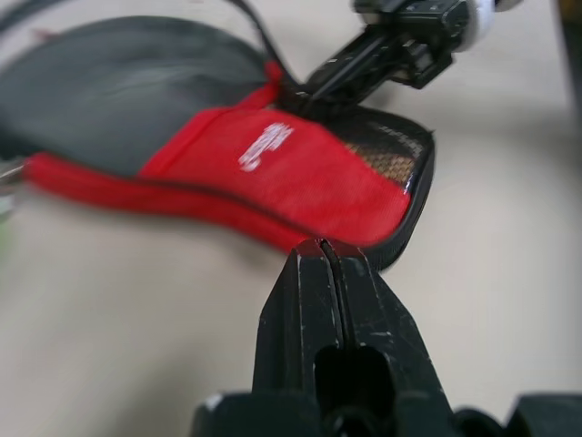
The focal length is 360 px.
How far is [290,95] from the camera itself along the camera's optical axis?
223mm

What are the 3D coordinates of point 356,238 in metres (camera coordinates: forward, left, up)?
(0.158, -0.029, -0.008)

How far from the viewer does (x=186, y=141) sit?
185 mm

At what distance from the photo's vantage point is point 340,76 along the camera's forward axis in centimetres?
20.9

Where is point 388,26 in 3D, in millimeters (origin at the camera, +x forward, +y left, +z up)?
(203, -55, 109)

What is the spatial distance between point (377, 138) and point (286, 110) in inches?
2.44

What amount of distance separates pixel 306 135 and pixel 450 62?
0.10 metres

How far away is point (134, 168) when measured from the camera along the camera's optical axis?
0.572 feet

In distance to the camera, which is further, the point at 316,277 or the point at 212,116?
the point at 212,116

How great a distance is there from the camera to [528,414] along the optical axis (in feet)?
0.17

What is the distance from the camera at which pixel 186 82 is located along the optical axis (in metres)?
0.22

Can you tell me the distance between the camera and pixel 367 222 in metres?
0.17

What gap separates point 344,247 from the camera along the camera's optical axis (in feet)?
0.27

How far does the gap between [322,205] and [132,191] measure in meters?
0.09

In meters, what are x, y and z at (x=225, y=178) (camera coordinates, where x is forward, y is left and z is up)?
(0.172, 0.031, 0.019)

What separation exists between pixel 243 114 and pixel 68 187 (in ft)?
0.31

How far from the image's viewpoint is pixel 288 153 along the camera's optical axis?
7.19 inches

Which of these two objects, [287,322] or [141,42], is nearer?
[287,322]

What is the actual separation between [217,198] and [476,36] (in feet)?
0.56

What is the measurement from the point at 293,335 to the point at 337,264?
0.02 m

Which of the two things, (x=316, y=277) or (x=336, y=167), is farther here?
(x=336, y=167)
